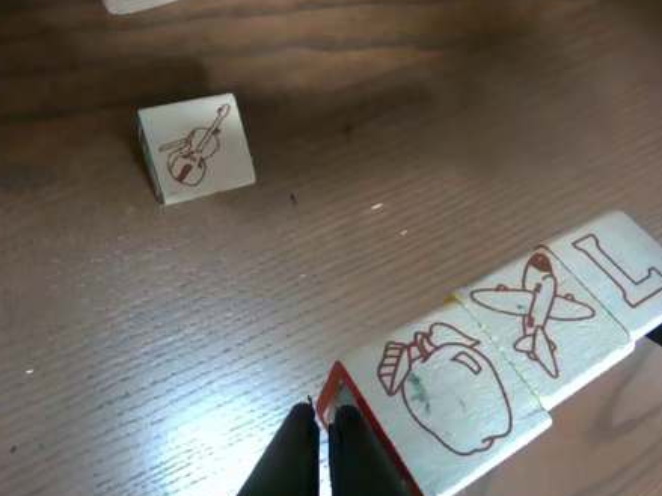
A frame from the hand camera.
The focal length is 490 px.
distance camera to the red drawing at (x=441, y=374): 9.1cm
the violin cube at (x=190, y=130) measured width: 3.1cm
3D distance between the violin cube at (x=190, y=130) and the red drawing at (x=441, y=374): 10.8cm
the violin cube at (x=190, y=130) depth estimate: 15.2cm
